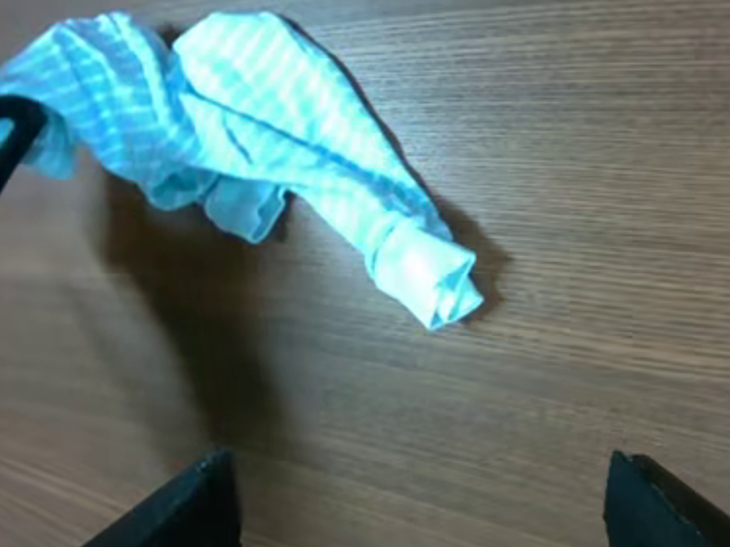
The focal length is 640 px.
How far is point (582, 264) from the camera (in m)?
0.270
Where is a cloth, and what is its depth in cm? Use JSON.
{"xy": [225, 120], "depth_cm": 31.7}
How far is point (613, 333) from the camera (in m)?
0.265
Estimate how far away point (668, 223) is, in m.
0.254
